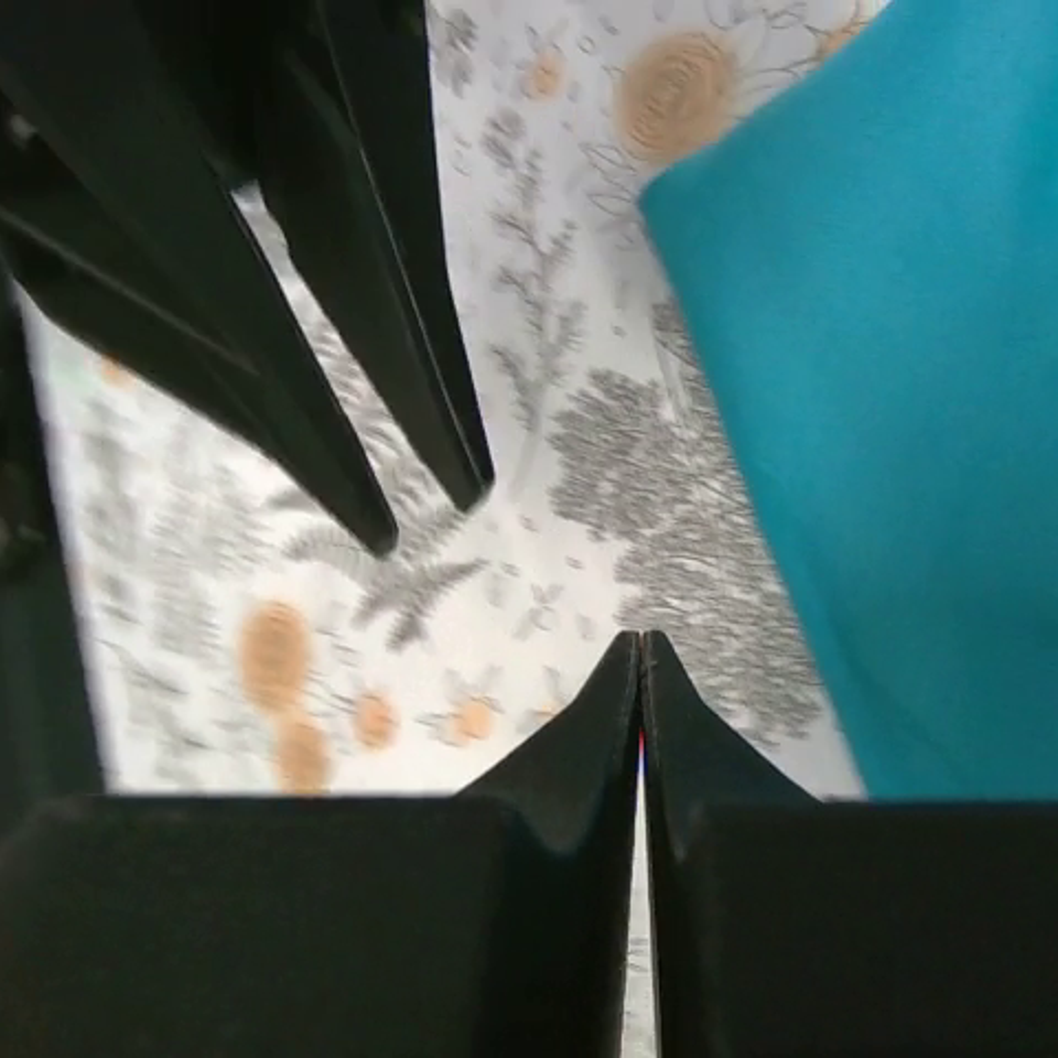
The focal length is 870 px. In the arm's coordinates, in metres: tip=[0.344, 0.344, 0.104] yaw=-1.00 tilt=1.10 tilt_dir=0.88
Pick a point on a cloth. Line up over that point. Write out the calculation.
Cloth: at (1012, 281)
Spot straight below the gripper: (813, 654)
Offset right in the picture ≈ 0.054 m
Offset up in the picture ≈ 0.084 m
Picture right, in the arm's axes = (cos(yaw), sin(yaw)) = (cos(-1.00), sin(-1.00)) = (0.540, -0.841)
Picture up, in the arm's axes = (-sin(yaw), cos(yaw)) = (0.841, 0.540)
Move = offset right · picture right + offset up · picture up = 0.054 · (0.540, -0.841) + 0.084 · (0.841, 0.540) = (0.100, 0.000) m
Goal = tip + move = (0.344, 0.344) + (0.100, 0.000) = (0.444, 0.344) m
Length of the move = √(0.100² + 0.000²) = 0.100 m
Already lined up (within 0.02 m)? 0.100 ≥ 0.02, so no
